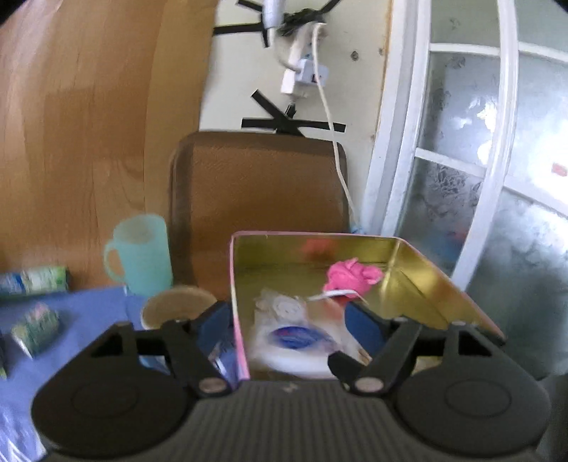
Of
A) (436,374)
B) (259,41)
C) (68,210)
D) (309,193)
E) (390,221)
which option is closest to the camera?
(436,374)

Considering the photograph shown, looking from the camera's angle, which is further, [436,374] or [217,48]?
[217,48]

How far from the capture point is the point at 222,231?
1.448 feet

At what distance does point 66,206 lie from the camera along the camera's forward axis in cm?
30.7

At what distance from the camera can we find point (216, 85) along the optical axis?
36.4 centimetres

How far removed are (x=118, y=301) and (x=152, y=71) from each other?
0.343 meters

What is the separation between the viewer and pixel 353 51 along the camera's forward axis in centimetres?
45.5

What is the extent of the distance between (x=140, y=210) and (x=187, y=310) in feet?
0.760

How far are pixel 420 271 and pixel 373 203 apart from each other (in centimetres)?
26.4

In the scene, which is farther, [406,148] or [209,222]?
[406,148]

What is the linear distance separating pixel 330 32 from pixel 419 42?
23.6cm

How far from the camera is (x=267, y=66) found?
39.0 centimetres

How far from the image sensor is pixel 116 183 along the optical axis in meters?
0.345

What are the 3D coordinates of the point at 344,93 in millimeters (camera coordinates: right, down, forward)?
(114, -322, 495)

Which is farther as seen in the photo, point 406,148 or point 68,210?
point 406,148

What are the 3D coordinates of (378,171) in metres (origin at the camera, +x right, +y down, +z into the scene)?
(0.210, -0.172, 0.597)

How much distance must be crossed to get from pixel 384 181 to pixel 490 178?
273 mm

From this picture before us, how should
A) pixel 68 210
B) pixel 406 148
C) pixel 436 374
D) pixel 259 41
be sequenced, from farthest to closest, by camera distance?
1. pixel 406 148
2. pixel 259 41
3. pixel 68 210
4. pixel 436 374

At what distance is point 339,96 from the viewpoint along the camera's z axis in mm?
492

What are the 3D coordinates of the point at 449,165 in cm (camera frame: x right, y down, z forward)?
(34.2, -16.9, 47.9)

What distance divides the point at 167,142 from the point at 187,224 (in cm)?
14.0

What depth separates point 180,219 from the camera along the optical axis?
1.316 feet

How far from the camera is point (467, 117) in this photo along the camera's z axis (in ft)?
1.358
